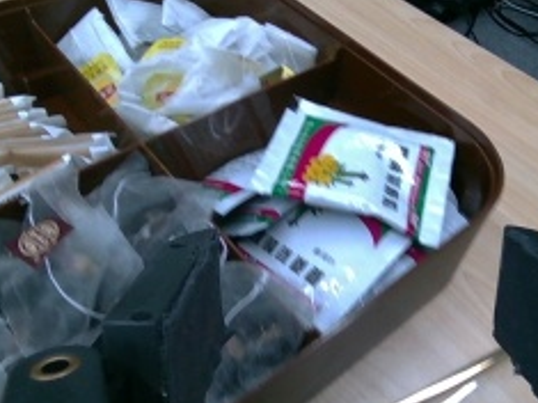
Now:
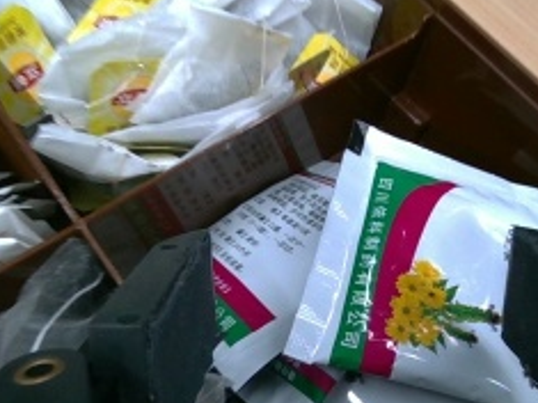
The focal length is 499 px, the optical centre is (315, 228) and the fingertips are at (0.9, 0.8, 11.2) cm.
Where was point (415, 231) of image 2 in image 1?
[323, 141]
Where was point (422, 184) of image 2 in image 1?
[330, 124]
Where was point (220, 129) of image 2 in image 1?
[217, 104]
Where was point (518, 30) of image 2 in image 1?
[425, 73]
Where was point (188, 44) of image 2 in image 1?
[200, 66]
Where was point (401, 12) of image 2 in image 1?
[328, 50]
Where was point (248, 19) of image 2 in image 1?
[234, 52]
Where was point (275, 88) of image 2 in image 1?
[249, 83]
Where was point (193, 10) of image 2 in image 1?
[203, 48]
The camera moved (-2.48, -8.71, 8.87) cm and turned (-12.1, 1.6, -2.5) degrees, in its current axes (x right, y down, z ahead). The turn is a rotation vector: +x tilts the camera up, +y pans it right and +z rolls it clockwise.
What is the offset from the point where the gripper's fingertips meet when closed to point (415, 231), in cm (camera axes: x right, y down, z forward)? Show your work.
Same point in image 1: (323, 141)
Lens distortion: small
Without the rotation = (323, 141) rotated by (12.1, -1.6, 2.5) degrees = (316, 27)
Parallax in y = 27 - 231 = -204 px
Pixels from centre = 27 - 228 = -201 px
Depth = (focal length × move down - pixels from centre × move ahead) / parallax = (499 × (-8.71) - (-201) × 8.87) / (-204) = (-4346.29 - (-1782.87)) / (-204) = -2563.42 / (-204) = 12.6 cm
Right of the camera = (x - centre x) × depth / focal length = (415 - 315) × 12.6 / 499 = 2.5 cm
Down from the camera = (y - centre y) × depth / focal length = (231 - 228) × 12.6 / 499 = 0.1 cm
Offset = (right, down, depth) - fingertips = (2.5, 0.1, 12.6) - (0.9, 0.8, 11.2) = (1.6, -0.7, 1.4) cm
Between the fingers? no
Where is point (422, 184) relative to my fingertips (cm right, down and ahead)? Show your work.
Same point in image 1: (330, 124)
Lens distortion: small
Without the rotation = (330, 124) rotated by (12.1, -1.6, 2.5) degrees = (324, 8)
Parallax in y = 8 - 184 = -176 px
Pixels from centre = 8 - 228 = -220 px
Depth = (focal length × move down - pixels from centre × move ahead) / parallax = (499 × (-8.71) - (-220) × 8.87) / (-176) = (-4346.29 - (-1951.4)) / (-176) = -2394.89 / (-176) = 13.6 cm
Right of the camera = (x - centre x) × depth / focal length = (422 - 315) × 13.6 / 499 = 2.9 cm
Down from the camera = (y - centre y) × depth / focal length = (184 - 228) × 13.6 / 499 = -1.2 cm
Offset = (right, down, depth) - fingertips = (2.9, -1.2, 13.6) - (0.9, 0.8, 11.2) = (2.0, -2.0, 2.4) cm
Between the fingers? no
